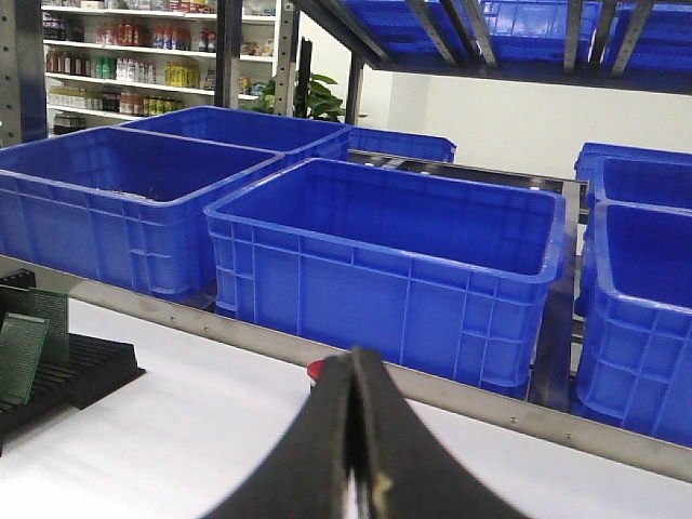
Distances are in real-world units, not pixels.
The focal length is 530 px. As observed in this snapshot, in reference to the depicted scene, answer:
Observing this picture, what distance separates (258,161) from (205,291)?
299 mm

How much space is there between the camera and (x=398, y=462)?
74mm

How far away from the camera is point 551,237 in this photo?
0.647 metres

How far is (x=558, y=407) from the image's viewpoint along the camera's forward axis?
0.578 m

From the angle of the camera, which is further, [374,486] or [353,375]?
[353,375]

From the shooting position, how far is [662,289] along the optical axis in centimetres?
79.0

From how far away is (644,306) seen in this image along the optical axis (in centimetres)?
49.9

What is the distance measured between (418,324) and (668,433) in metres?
0.270

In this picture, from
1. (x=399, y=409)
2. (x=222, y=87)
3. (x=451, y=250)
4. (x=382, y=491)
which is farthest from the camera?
(x=222, y=87)

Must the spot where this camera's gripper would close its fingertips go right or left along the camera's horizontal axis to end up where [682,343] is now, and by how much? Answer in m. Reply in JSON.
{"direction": "right", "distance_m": 0.315}

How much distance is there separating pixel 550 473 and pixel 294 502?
541 millimetres

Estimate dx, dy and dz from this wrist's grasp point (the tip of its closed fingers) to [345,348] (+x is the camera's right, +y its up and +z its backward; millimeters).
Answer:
(0, -95, -550)

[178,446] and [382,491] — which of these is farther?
[178,446]

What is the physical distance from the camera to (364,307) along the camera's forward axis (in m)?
0.631

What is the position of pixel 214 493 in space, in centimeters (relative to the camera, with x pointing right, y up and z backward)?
(-11.0, -21.1, -46.0)

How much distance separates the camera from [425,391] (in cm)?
62.5

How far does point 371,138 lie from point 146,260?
163.6cm

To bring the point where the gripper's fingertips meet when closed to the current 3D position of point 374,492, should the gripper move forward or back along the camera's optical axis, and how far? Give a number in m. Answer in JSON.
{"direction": "back", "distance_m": 0.048}

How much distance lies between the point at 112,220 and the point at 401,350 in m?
0.433

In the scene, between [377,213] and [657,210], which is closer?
[657,210]

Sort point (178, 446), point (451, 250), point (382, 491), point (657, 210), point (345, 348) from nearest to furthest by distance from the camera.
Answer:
point (382, 491), point (178, 446), point (345, 348), point (657, 210), point (451, 250)

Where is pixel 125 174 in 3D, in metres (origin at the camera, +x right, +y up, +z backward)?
(-0.453, 0.152, -1.120)

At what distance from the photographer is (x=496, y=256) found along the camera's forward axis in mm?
854

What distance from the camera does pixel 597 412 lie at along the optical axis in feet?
1.846

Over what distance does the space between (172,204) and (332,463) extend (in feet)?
2.198

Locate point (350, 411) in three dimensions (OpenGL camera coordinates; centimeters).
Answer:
(0.1, -2.8, -9.1)

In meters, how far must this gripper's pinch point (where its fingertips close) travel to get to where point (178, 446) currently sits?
0.457
